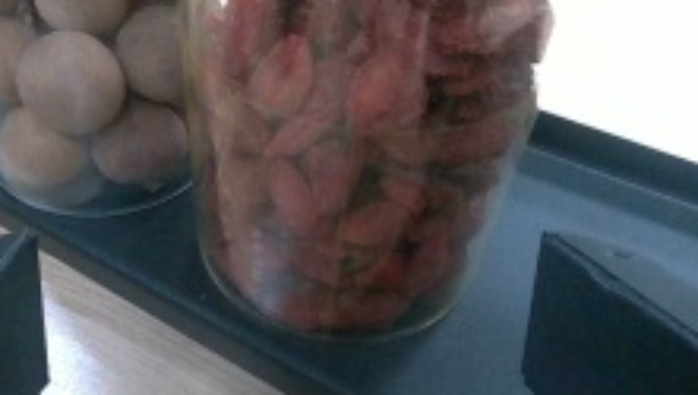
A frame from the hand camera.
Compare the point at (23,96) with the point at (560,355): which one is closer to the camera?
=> point at (560,355)
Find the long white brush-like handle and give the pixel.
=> long white brush-like handle not found
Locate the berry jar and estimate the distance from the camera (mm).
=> (364,86), 94 mm
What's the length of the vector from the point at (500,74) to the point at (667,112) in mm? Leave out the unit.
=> 136
